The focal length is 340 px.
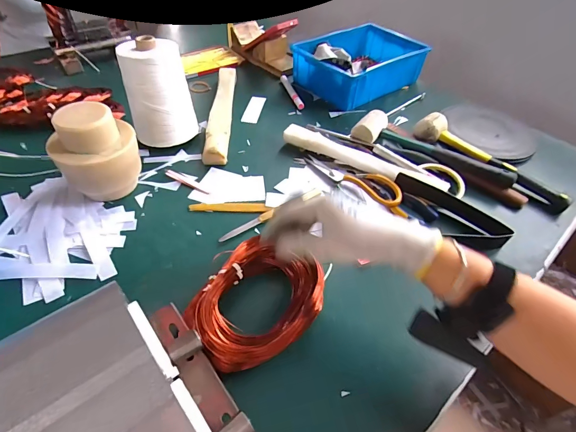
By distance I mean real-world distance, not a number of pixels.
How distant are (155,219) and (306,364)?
0.300m

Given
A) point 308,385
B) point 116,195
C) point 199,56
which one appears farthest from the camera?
point 199,56

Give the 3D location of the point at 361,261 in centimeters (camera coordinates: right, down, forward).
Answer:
(10.2, 6.2, 46.4)

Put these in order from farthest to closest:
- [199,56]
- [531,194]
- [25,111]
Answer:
1. [199,56]
2. [25,111]
3. [531,194]

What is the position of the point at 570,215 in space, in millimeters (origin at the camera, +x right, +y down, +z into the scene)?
(466, -1, 554)

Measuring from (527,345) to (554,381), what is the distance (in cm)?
3.5

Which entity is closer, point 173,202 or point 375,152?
point 173,202

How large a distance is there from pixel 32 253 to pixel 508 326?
0.546 meters

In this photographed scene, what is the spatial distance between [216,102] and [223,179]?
0.220 meters

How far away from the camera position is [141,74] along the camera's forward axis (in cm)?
53.6

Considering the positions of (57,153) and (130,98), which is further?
(130,98)

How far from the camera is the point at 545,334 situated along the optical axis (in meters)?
0.276

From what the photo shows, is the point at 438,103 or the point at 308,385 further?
the point at 438,103

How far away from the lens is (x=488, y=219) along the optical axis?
0.511 meters

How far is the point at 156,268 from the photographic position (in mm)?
448

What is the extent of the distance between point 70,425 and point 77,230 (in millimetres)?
375

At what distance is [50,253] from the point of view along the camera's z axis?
43.8 centimetres

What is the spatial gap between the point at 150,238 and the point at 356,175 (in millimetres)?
350

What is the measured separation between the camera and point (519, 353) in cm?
29.4

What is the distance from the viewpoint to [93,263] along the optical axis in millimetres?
436

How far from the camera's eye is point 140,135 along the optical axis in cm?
59.0

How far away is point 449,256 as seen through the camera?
11.75 inches

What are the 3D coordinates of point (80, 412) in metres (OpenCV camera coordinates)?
(-0.097, 0.092, 0.158)
